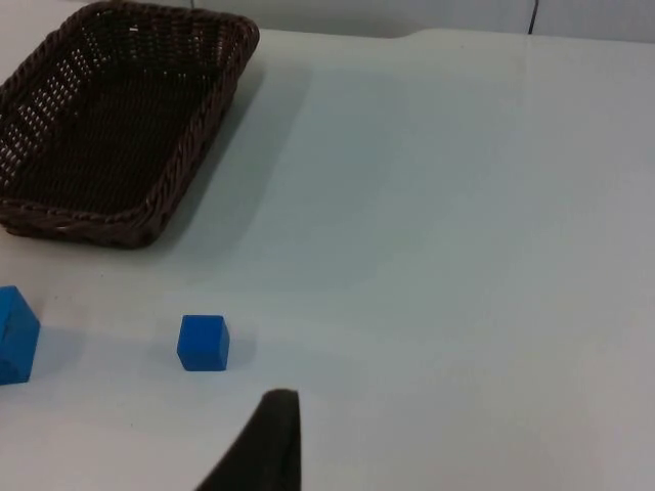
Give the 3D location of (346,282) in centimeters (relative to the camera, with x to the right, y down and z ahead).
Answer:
(1.6, 1.6, 49.9)

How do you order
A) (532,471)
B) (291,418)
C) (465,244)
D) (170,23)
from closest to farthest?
(291,418) < (532,471) < (465,244) < (170,23)

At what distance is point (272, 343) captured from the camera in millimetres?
466

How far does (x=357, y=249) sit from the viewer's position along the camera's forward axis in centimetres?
52.0

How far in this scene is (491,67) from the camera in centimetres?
67.4

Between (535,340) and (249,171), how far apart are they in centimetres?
29.4

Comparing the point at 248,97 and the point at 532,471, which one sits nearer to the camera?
the point at 532,471

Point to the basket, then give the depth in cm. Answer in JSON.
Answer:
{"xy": [195, 143], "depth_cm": 51.1}

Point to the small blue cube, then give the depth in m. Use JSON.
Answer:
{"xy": [203, 343], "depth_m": 0.431}

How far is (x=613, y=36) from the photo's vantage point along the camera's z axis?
2.323ft

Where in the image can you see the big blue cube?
(15,336)

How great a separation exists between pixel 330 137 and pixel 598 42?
0.333m

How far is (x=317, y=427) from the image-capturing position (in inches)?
16.66

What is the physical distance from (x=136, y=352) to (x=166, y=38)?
0.347 meters

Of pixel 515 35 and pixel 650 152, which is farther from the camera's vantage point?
pixel 515 35

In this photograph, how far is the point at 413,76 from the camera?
668 mm

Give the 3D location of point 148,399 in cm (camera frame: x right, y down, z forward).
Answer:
(-12.5, 9.7, 44.1)

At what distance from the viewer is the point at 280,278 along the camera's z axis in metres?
0.504

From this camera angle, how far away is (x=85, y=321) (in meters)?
0.485

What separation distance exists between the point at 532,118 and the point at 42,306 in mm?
478
